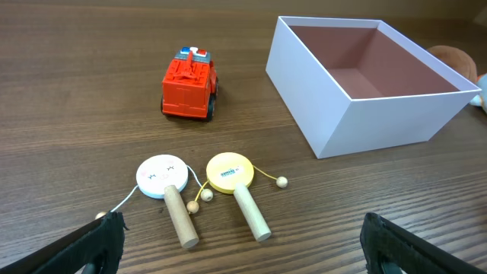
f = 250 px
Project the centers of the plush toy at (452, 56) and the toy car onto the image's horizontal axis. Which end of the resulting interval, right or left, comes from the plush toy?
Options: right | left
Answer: right
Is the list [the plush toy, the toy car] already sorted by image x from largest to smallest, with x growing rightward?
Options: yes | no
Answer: yes
